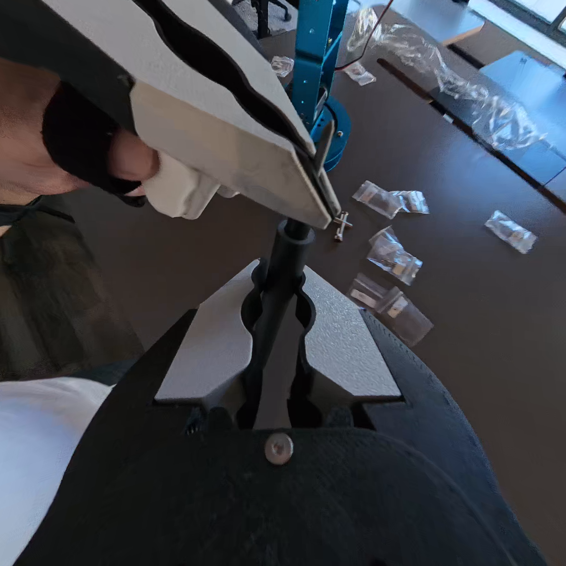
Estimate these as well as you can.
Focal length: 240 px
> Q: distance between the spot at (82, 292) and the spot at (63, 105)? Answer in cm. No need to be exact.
Looks like 158 cm.
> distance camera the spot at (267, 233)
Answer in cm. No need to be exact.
30 cm from the camera.
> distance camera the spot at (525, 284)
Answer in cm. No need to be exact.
The depth is 31 cm.
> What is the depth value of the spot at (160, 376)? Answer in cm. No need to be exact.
Its depth is about 7 cm.
